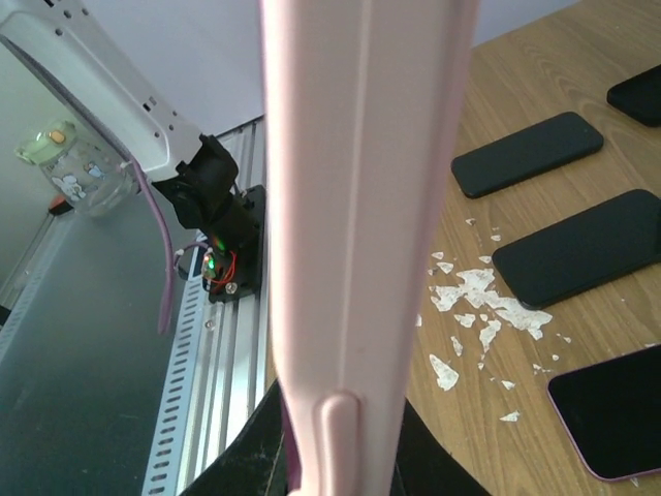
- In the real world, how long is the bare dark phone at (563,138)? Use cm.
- Roughly 14.9 cm
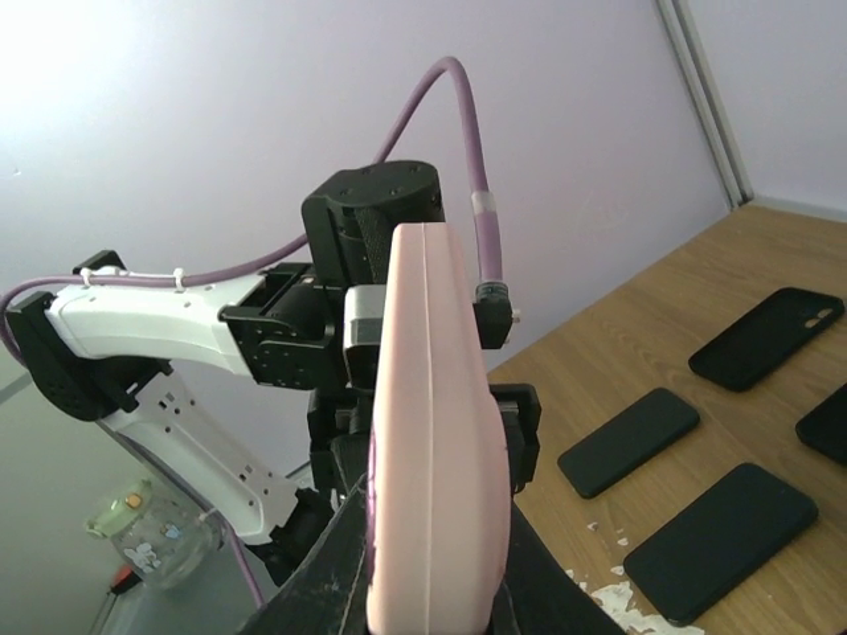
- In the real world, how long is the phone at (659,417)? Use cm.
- Roughly 14.5 cm
